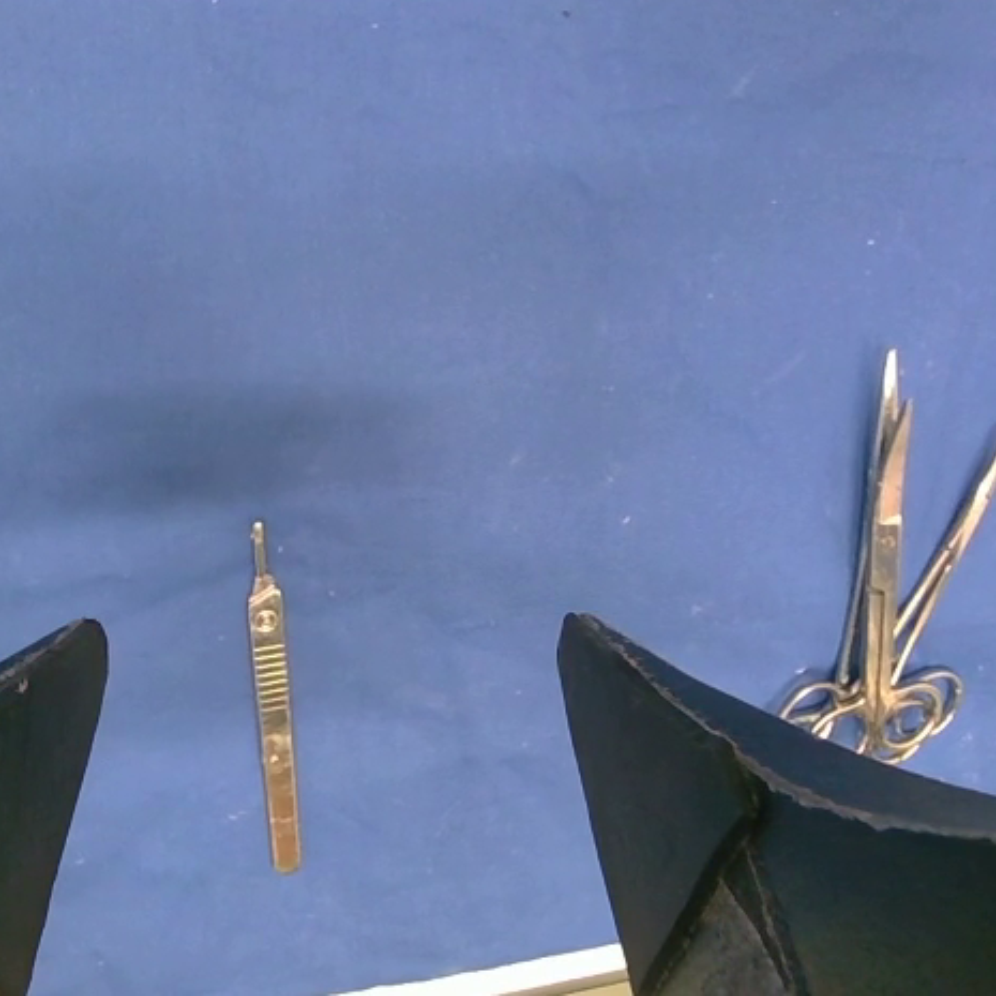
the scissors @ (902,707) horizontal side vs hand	right
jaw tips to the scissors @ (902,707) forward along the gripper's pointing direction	0.05 meters
